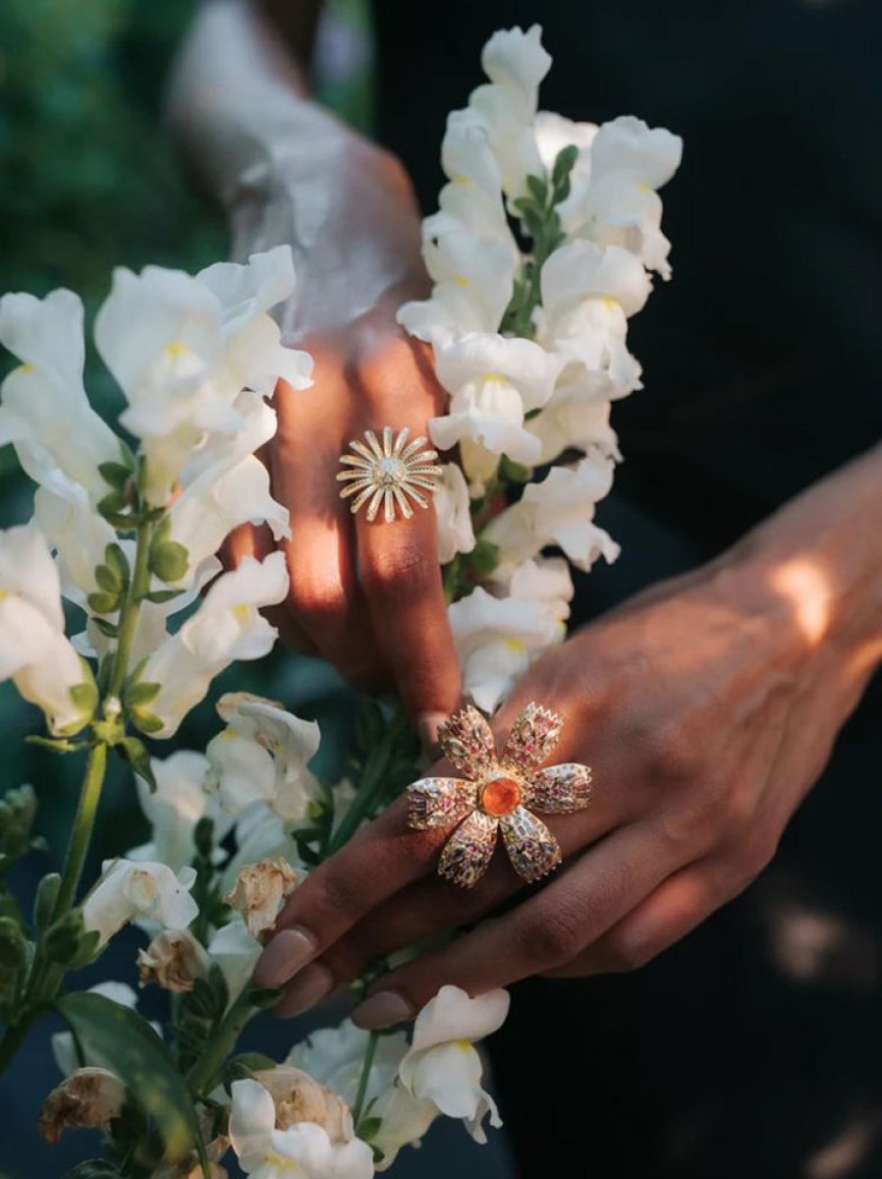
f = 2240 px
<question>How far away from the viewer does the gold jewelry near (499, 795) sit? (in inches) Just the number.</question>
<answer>21.3</answer>
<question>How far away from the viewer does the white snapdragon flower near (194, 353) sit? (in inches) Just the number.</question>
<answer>18.0</answer>
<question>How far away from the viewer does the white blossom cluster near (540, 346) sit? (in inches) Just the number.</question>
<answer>22.1</answer>
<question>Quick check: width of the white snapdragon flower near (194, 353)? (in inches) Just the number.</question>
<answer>1.7</answer>
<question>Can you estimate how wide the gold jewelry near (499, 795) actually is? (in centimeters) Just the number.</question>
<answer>4.0</answer>
